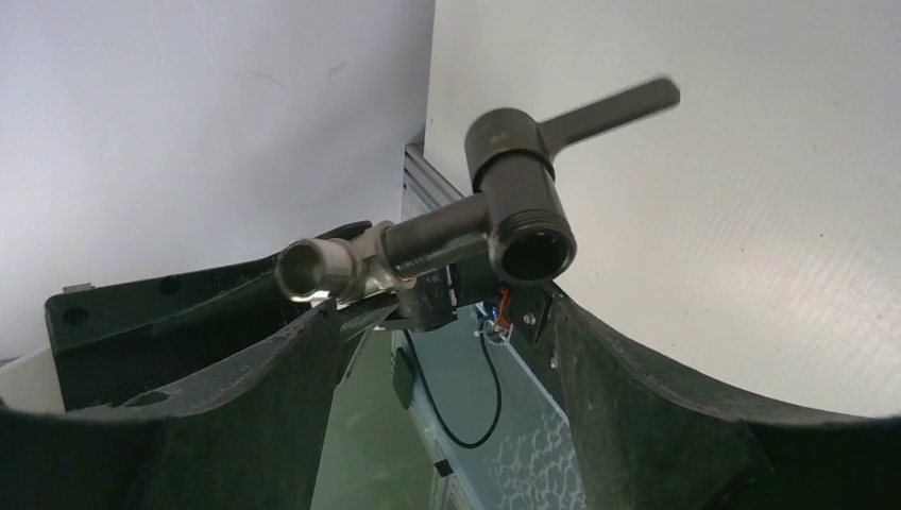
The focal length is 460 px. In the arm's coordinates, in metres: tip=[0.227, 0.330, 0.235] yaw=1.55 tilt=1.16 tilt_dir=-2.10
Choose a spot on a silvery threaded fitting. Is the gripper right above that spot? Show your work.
Silvery threaded fitting: at (326, 268)
Where the gripper would land: (830, 208)
Gap right in the picture: about -0.013 m
Gap up in the picture: about 0.016 m (measured in the arm's xy plane; from this camera angle, the point appears below the landing spot)
Picture right, in the arm's axes = (cos(yaw), sin(yaw)) = (cos(1.55), sin(1.55)) = (0.021, 1.000)
Picture up, in the arm's axes = (-sin(yaw), cos(yaw)) = (-1.000, 0.021)
Move = gap right * picture right + gap up * picture up = -0.013 * (0.021, 1.000) + 0.016 * (-1.000, 0.021) = (-0.016, -0.013) m
New position = tip + move = (0.227, 0.330) + (-0.016, -0.013) = (0.211, 0.317) m
Length of the move = sqrt((-0.016)^2 + (-0.013)^2) = 0.021 m
Lined up (within 0.02 m)? 0.021 >= 0.02, so no
